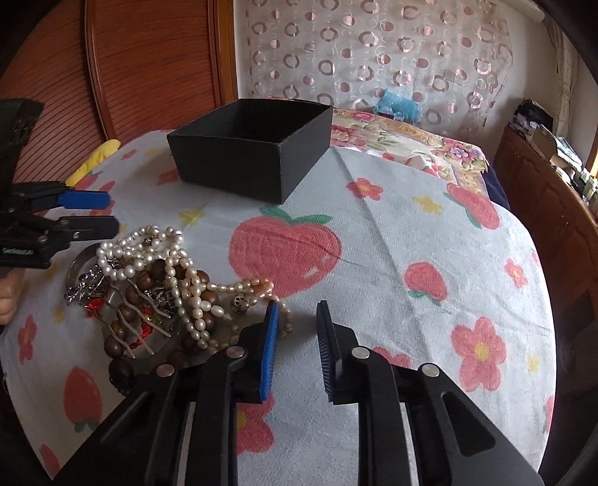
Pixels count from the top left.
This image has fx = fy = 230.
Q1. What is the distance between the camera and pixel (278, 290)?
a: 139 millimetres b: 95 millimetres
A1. a

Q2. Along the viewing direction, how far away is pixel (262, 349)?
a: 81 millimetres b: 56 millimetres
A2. a

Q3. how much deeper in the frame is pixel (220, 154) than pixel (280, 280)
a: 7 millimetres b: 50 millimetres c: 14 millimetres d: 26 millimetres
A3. d

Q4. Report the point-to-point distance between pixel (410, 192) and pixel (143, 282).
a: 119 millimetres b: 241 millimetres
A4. b

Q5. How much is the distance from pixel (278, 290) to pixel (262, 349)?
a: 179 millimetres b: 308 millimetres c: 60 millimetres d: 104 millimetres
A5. c

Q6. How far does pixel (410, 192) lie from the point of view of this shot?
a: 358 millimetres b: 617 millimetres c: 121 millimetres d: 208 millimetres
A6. d

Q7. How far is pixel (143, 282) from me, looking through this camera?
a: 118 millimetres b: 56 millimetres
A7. a

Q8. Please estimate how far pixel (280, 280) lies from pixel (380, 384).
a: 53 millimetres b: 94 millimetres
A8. b

